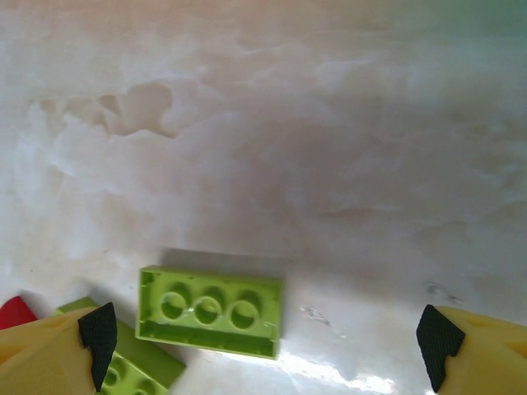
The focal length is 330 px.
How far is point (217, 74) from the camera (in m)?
0.15
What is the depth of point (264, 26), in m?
0.15
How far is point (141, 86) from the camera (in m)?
0.16
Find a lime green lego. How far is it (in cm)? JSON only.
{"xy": [220, 313], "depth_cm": 13.8}
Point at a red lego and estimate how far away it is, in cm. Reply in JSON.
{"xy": [15, 313], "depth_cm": 16.4}
